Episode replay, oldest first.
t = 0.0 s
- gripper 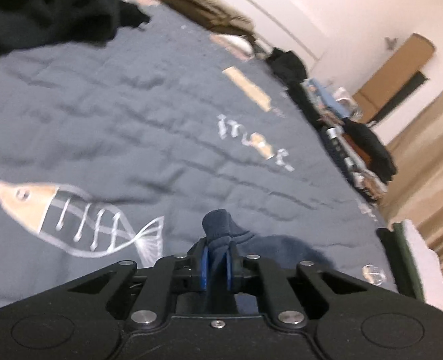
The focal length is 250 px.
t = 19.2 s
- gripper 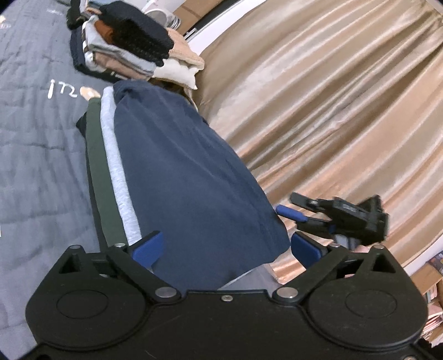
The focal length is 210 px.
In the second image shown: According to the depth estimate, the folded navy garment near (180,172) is 238mm from the camera.
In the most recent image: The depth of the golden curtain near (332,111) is 851mm.
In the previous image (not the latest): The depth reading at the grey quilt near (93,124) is 218mm.
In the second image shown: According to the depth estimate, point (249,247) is 266mm from the camera.
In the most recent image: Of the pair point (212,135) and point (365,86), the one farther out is point (365,86).
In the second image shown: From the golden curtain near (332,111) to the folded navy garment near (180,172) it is 887mm.
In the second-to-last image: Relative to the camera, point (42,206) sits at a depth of 136mm.
